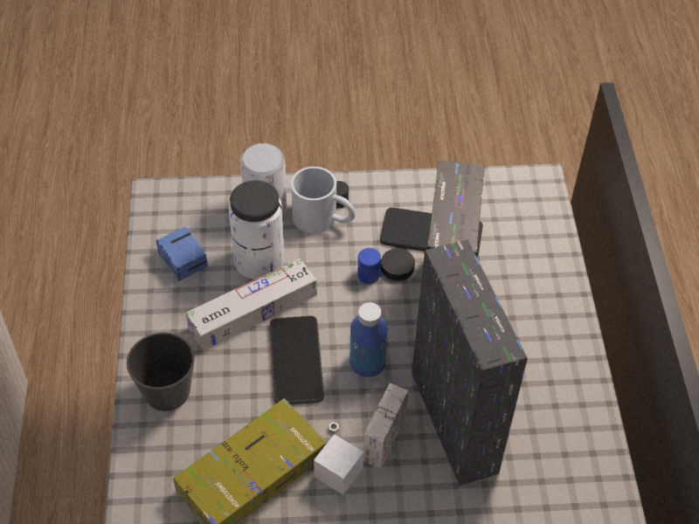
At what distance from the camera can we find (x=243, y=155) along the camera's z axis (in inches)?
67.09

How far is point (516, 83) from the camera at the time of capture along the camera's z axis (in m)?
2.86

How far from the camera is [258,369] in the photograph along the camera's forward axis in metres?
1.62

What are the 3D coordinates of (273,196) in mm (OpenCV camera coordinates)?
(-107, -92, 1619)

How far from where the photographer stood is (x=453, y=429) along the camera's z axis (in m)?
1.47

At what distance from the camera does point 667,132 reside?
2.76 m

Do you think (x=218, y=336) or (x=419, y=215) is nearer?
(x=218, y=336)

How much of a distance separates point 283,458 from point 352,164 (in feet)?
4.23

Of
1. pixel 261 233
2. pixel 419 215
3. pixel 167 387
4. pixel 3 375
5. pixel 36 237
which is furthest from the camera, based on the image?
pixel 36 237

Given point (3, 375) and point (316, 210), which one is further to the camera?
point (3, 375)

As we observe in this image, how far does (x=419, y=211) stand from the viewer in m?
1.79

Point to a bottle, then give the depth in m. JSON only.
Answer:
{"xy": [368, 341], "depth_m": 1.543}

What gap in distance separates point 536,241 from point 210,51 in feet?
4.62

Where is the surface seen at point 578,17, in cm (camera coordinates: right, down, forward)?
(60.3, -64.2, 301.6)

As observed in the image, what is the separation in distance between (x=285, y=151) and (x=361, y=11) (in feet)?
1.77

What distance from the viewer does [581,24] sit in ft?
9.84

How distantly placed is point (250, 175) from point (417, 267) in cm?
28.6

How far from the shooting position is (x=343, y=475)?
1.46 m
